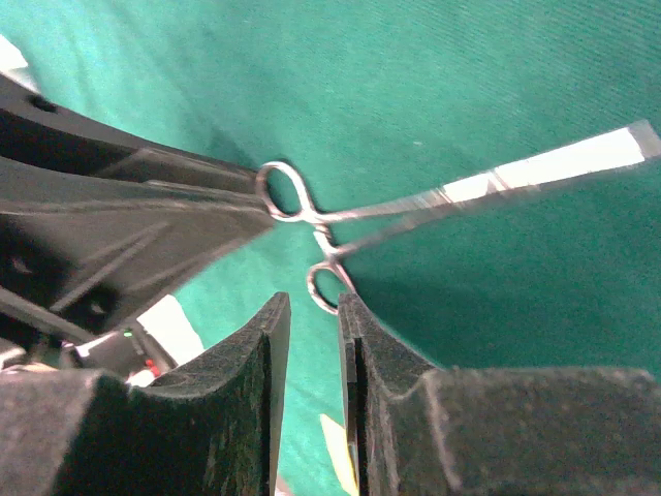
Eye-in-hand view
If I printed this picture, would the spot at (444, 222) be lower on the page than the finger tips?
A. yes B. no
B. no
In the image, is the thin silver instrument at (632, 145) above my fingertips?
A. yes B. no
A. yes
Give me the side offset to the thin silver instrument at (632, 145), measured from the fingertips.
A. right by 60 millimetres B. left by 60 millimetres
A. right by 60 millimetres
